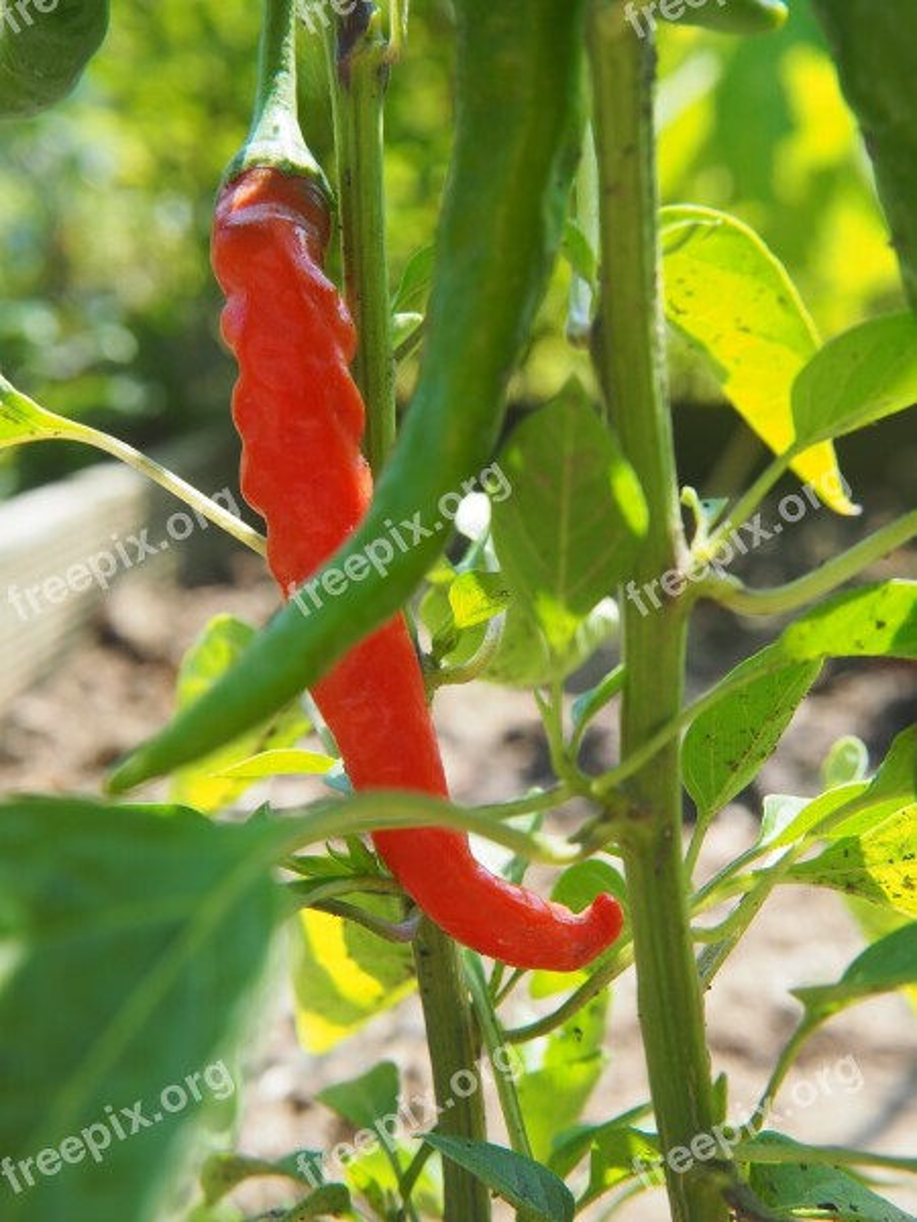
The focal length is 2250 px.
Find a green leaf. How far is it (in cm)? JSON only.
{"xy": [744, 328], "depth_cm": 35.4}
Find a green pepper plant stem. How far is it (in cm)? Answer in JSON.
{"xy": [373, 387], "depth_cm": 35.1}
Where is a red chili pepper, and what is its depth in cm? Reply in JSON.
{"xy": [318, 518], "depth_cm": 33.5}
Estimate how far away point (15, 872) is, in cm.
25.5
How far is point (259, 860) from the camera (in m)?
0.260
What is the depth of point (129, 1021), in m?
0.248
